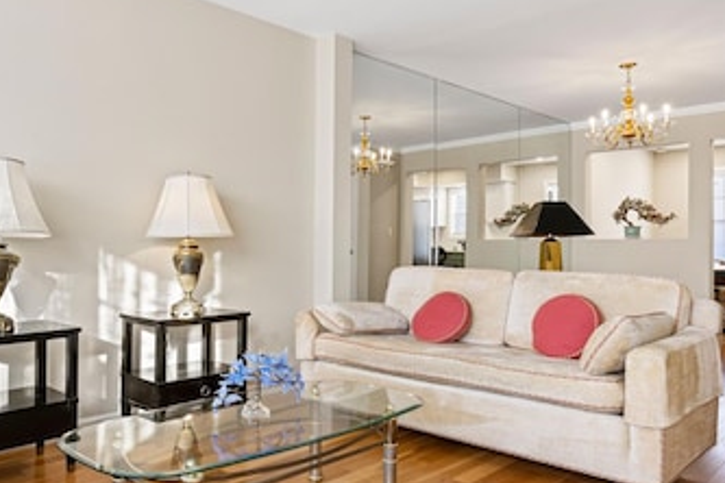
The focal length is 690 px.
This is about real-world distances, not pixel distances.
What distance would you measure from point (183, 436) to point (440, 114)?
167 inches

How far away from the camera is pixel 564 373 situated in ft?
9.91

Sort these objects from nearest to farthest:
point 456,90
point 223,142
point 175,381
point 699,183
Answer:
point 175,381
point 223,142
point 456,90
point 699,183

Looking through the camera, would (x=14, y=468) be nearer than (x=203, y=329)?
Yes

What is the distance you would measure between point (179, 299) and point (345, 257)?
1.27m

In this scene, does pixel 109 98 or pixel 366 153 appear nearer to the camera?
pixel 109 98

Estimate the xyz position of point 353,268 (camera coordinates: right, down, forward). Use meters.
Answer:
(-0.08, 0.19, 4.87)

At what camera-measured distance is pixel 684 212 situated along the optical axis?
818 cm

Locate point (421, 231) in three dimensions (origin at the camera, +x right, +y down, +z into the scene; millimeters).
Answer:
(449, -82, 5611)

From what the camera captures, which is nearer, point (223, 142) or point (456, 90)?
point (223, 142)

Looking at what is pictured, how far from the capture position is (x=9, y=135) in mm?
3075

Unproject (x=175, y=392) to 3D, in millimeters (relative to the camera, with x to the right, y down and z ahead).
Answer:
(-935, 749, 3361)

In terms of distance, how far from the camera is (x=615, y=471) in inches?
113

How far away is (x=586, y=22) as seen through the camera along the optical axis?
4549 mm

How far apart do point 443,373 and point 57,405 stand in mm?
1760

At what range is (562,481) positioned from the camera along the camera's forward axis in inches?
120

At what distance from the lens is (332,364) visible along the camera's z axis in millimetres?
3769

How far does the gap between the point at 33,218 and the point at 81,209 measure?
0.57m

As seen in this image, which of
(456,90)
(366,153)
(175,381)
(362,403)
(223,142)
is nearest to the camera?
(362,403)

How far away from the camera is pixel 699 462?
134 inches

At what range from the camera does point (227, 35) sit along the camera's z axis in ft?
13.5

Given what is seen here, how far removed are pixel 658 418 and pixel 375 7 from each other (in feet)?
8.87

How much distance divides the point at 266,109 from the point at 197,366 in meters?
1.68
